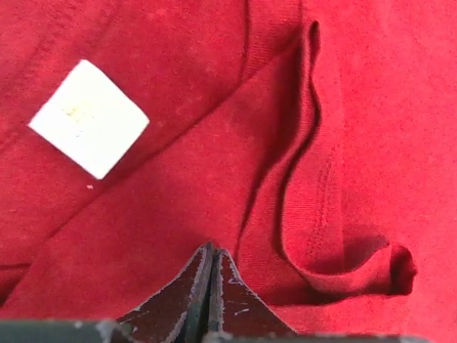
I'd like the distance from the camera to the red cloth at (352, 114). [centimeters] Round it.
16 cm

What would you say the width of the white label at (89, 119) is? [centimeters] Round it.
3 cm

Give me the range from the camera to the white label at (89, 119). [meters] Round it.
0.12 m

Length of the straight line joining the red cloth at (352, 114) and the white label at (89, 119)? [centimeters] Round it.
10 cm

